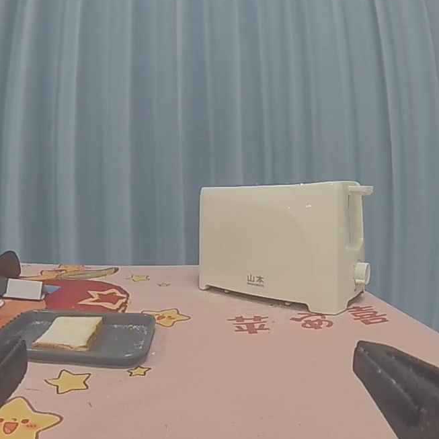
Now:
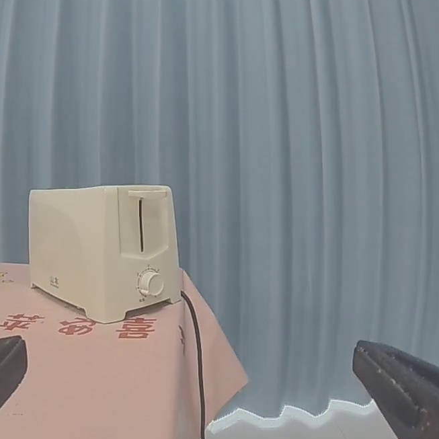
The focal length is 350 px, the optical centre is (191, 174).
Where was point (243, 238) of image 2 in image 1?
hidden
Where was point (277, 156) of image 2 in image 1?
[352, 155]
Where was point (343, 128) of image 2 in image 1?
[408, 128]
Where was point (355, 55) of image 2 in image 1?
[416, 59]
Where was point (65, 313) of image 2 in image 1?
[284, 310]
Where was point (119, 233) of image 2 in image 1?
[344, 227]
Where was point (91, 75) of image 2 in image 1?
[167, 74]
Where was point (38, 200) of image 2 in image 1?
[219, 197]
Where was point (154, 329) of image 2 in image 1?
[384, 314]
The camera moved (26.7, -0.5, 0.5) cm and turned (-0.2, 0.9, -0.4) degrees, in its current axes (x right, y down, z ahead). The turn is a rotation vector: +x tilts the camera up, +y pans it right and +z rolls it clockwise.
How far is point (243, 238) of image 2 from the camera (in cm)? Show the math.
Same point in image 1: hidden, so can't triangulate
Depth by eye ≈ 124.3 cm
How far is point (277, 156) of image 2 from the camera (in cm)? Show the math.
Same point in image 1: (352, 155)
Lens distortion: too large to triangulate
Depth by eye ≈ 122.2 cm
